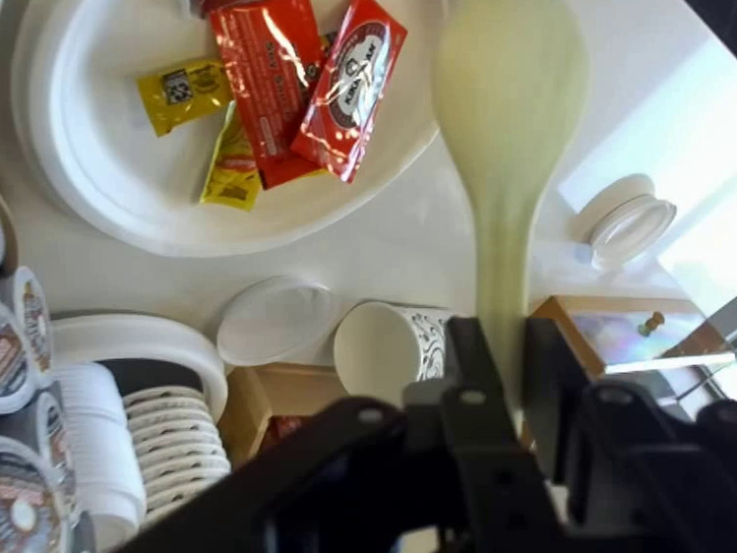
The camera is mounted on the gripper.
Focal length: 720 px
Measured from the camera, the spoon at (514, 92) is 17.1cm away.
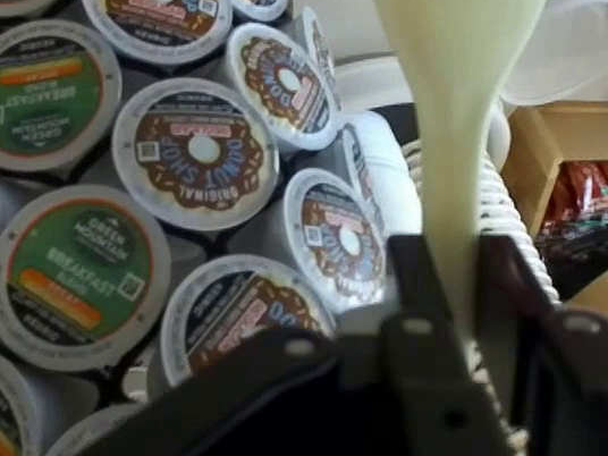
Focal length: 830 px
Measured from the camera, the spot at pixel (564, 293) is 61.8cm away.
